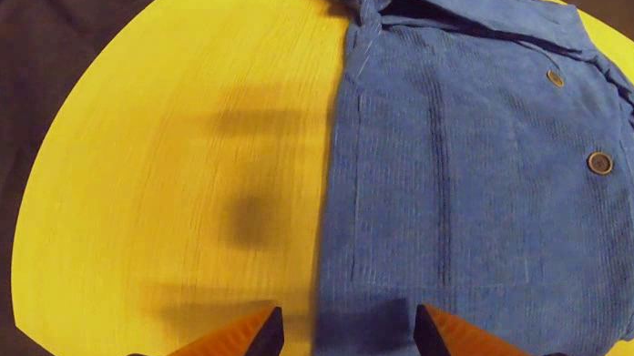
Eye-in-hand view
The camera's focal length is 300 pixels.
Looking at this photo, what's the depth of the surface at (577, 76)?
About 19.4cm
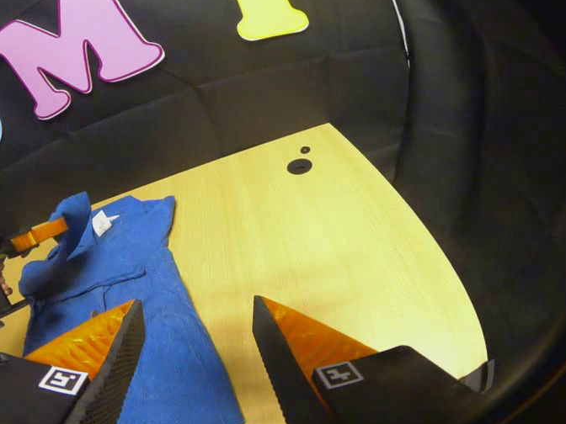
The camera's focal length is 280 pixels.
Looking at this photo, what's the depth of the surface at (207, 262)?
About 44.8cm
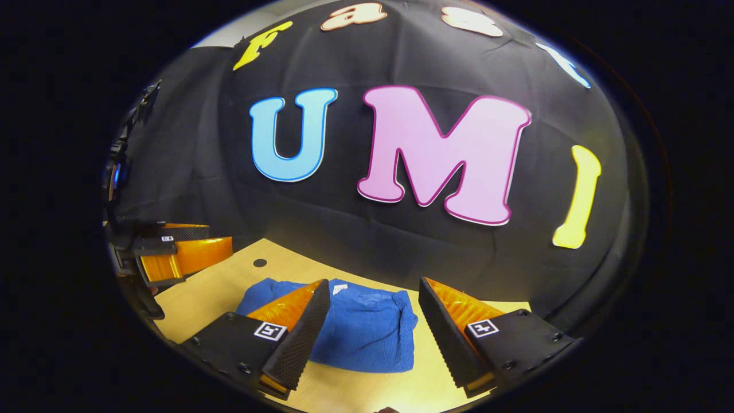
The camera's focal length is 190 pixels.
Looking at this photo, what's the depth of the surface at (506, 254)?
About 36.3cm
